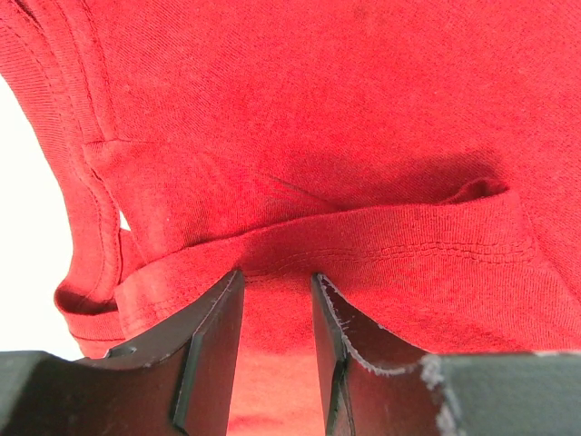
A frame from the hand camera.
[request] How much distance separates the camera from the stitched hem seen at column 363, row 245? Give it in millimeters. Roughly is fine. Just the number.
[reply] 129
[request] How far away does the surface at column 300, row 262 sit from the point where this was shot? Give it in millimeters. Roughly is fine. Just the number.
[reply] 142
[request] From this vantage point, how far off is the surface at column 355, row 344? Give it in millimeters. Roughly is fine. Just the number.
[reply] 77
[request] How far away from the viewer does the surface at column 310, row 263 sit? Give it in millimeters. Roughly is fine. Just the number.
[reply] 141
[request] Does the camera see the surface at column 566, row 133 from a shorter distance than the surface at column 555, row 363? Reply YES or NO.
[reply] NO.
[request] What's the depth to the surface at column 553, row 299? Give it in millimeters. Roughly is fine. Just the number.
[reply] 122
